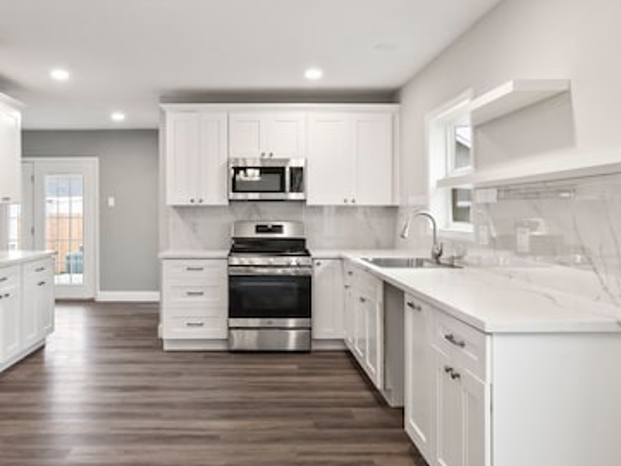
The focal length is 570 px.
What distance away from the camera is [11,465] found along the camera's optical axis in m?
2.66

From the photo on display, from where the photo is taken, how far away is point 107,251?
25.4 feet

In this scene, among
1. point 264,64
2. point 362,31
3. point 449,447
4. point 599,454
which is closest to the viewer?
point 599,454

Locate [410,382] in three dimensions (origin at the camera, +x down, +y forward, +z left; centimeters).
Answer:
(75, 293, -49)

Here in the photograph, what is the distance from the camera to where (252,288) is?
4962mm

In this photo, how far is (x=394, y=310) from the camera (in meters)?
3.62

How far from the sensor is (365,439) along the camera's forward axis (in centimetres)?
311

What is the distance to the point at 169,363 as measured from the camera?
4.60 m

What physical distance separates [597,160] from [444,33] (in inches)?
88.3

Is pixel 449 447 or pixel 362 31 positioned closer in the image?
pixel 449 447

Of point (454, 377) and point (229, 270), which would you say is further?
point (229, 270)

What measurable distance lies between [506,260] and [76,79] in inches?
152

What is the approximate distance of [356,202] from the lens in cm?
551

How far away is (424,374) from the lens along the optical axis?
2.67 metres

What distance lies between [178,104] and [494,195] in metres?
3.27

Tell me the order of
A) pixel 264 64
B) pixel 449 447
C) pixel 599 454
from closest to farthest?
pixel 599 454, pixel 449 447, pixel 264 64

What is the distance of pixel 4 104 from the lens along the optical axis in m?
4.61

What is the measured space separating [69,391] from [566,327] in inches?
127

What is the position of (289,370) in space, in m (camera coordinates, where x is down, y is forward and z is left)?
(1.08, 4.47, 0.17)

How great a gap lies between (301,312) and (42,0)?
3.15 meters

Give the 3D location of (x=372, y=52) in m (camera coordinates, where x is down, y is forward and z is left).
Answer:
(-1.34, 4.24, -0.45)

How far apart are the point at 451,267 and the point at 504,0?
1667mm

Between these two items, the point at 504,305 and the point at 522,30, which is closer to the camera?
the point at 504,305
